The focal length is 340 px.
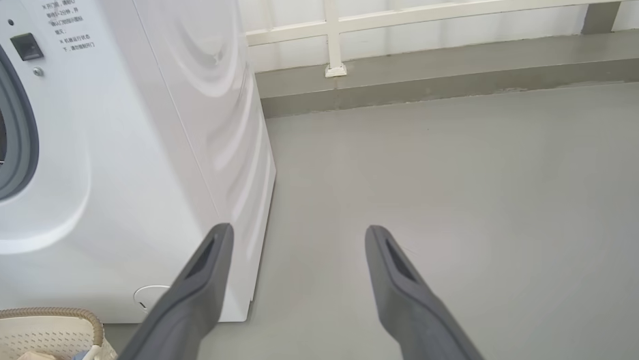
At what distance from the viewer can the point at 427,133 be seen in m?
0.859

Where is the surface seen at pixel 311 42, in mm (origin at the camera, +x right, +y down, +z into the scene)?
(-23, -430, 1033)

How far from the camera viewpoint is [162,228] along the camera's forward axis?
35.7cm

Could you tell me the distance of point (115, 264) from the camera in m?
0.404

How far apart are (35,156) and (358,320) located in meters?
0.466

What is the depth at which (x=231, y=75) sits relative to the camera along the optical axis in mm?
509

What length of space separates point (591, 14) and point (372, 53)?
0.638 metres

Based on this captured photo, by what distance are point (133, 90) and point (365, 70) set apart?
86.9 cm

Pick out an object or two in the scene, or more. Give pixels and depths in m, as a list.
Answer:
- white railing [467, 7]: 0.946 m

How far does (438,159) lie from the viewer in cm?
77.6

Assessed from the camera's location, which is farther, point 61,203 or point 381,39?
point 381,39

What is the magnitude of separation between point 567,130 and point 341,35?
639 mm

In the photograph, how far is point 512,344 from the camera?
0.449 metres

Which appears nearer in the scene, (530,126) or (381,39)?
(530,126)

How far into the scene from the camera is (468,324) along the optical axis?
478 mm

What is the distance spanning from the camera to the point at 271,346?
48.0cm

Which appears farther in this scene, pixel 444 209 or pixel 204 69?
pixel 444 209

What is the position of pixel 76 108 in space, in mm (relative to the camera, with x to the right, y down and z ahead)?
(-214, -63, 271)
